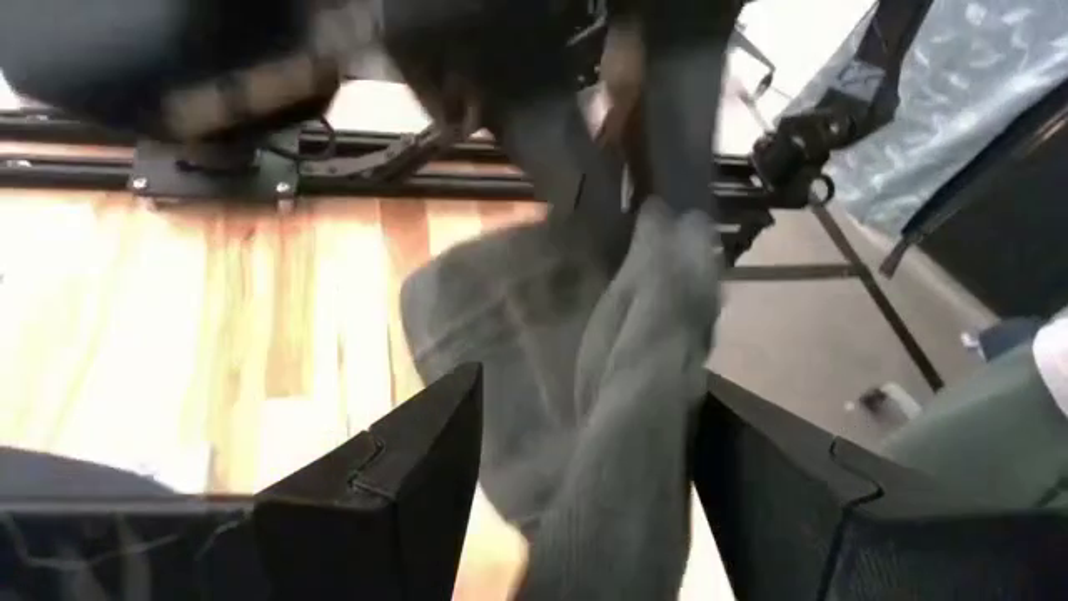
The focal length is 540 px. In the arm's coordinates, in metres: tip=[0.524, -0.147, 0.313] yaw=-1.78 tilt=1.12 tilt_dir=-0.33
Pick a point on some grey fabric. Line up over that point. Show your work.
Grey fabric: at (588, 481)
Spot straight below the gripper: (587, 399)
Error right in the picture ≈ -0.004 m
Error up in the picture ≈ -0.022 m
Picture right, in the arm's axes = (cos(yaw), sin(yaw)) = (cos(-1.78), sin(-1.78)) = (-0.208, -0.978)
Picture up, in the arm's axes = (-sin(yaw), cos(yaw)) = (0.978, -0.208)
Move = error right × picture right + error up × picture up = -0.004 × (-0.208, -0.978) + (-0.022) × (0.978, -0.208) = (-0.021, 0.008) m
Target = tip + move = (0.524, -0.147) + (-0.021, 0.008) = (0.503, -0.139) m
Distance to move = √((-0.021)² + 0.008²) = 0.022 m
Lined up to begin with (within 0.02 m)? 0.022 ≥ 0.02, so no
